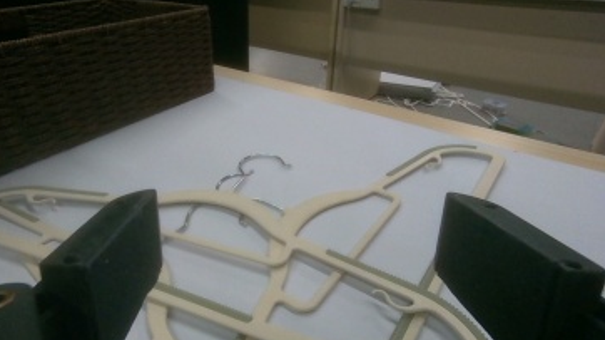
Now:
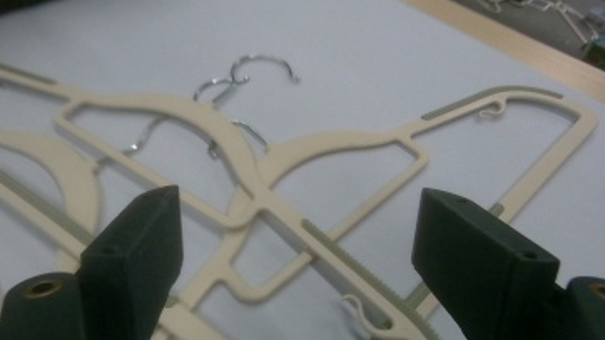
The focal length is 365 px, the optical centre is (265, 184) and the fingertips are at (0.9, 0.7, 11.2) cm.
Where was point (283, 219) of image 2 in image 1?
[312, 253]
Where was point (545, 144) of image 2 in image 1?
[476, 178]
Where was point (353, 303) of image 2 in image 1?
[381, 297]
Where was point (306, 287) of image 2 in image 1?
[342, 295]
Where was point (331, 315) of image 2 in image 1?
[368, 310]
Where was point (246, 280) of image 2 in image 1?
[298, 298]
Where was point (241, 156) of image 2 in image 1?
[266, 219]
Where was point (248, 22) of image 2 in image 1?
[240, 135]
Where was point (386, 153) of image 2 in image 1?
[370, 201]
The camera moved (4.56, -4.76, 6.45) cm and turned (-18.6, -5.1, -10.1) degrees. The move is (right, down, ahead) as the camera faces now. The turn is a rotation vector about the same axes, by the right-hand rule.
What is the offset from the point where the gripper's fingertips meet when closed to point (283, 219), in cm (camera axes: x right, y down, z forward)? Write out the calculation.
Match in image 1: (312, 253)
Lens distortion: small
Without the rotation = (312, 253) rotated by (18.6, 5.1, 10.1) degrees = (342, 144)
Disparity in y = 144 − 219 = -75 px
Pixels from centre = 144 − 184 = -40 px
Depth = (focal length × move down − pixels from centre × move ahead) / disparity = (365 × (-4.76) − (-40) × 6.45) / (-75) = (-1737.4 − (-258)) / (-75) = -1479.4 / (-75) = 19.7 cm
Right of the camera = (x − centre x) × depth / focal length = (283 − 265) × 19.7 / 365 = 1.0 cm
Down from the camera = (y − centre y) × depth / focal length = (219 − 184) × 19.7 / 365 = 1.9 cm
From the fingertips = (right, down, depth) − fingertips = (1.0, 1.9, 19.7) − (0.9, 0.7, 11.2) = (0.1, 1.2, 8.5) cm
Between the fingers? no
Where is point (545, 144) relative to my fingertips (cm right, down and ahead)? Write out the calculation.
Match in image 1: (476, 178)
Lens distortion: small
Without the rotation = (476, 178) rotated by (18.6, 5.1, 10.1) degrees = (541, 97)
Disparity in y = 97 − 144 = -47 px
Pixels from centre = 97 − 184 = -87 px
Depth = (focal length × move down − pixels from centre × move ahead) / disparity = (365 × (-4.76) − (-87) × 6.45) / (-47) = (-1737.4 − (-561.15)) / (-47) = -1176.25 / (-47) = 25.0 cm
Right of the camera ≈ 19.4 cm
Down from the camera ≈ -2.7 cm
From the fingertips = (right, down, depth) − fingertips = (19.4, -2.7, 25.0) − (0.9, 0.7, 11.2) = (18.5, -3.4, 13.8) cm
Between the fingers? no
